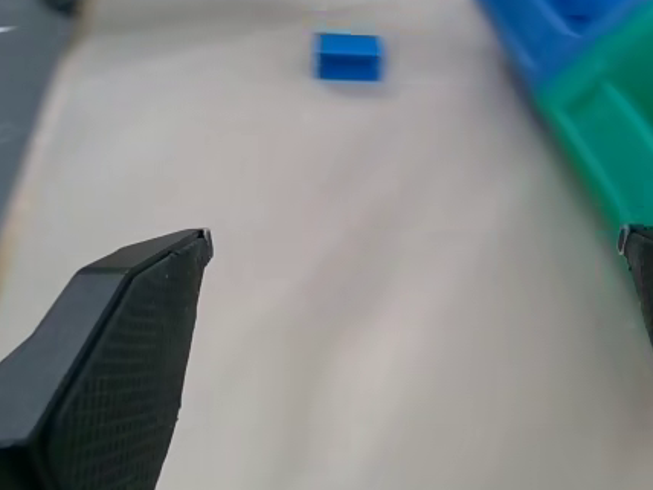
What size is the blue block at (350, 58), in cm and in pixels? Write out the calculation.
Physical size: about 3.1 cm
Edges: (315, 58), (382, 58)
Apparent size = 382 - 315 = 67 px
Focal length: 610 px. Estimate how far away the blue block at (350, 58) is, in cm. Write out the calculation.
Depth = focal length * physical size / apparent size = 610 * 3.1 / 67 = 28.2 cm
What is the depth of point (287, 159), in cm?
23.8
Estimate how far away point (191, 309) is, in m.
0.089
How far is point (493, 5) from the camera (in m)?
0.287
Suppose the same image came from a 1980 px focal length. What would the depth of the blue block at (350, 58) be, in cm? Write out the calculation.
Depth = focal length * physical size / apparent size = 1980 * 3.1 / 67 = 91.6 cm
